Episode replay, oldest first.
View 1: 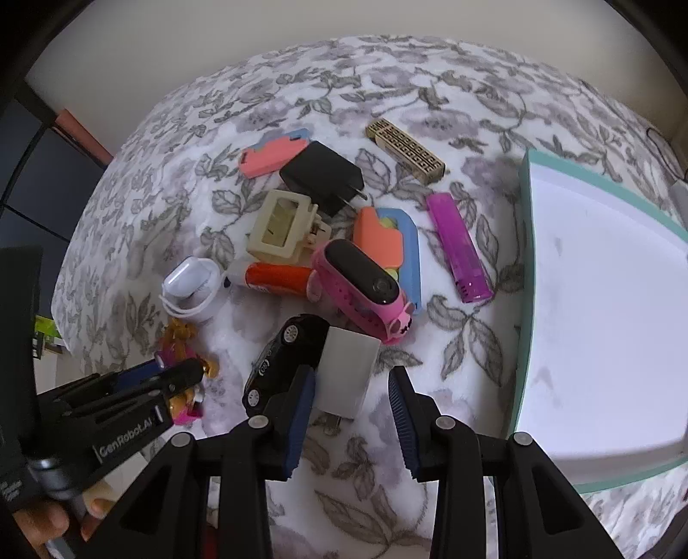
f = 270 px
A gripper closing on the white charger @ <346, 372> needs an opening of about 27 millimetres.
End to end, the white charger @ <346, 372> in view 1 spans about 44 millimetres.
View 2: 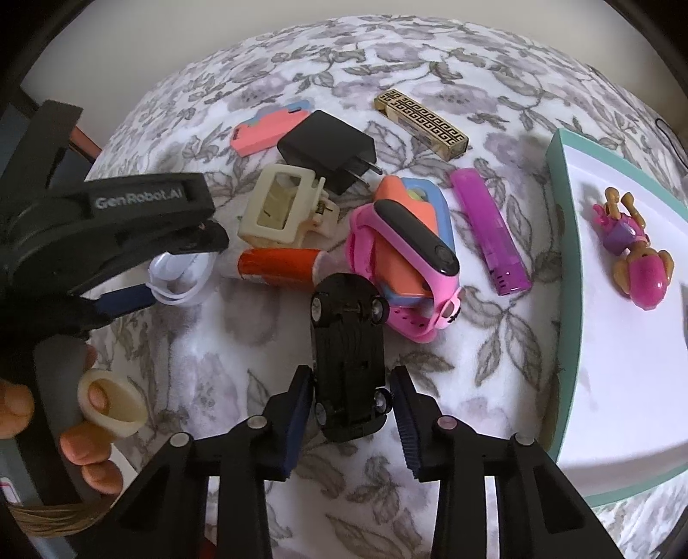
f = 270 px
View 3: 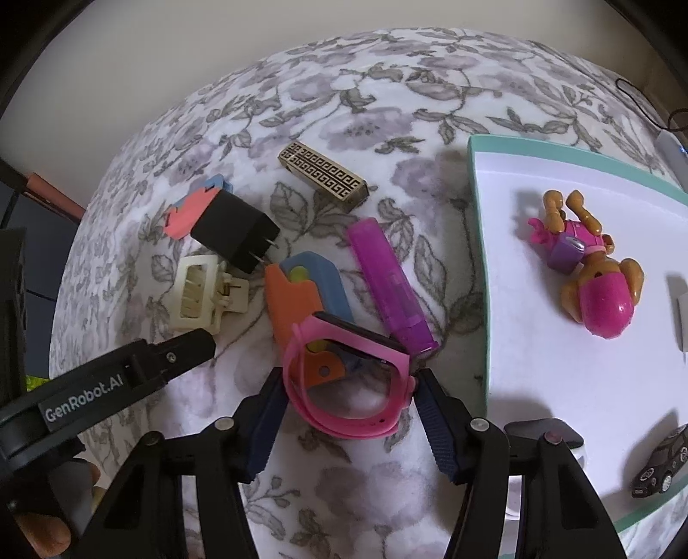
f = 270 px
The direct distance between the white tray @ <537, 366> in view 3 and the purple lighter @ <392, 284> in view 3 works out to 90 millimetres.
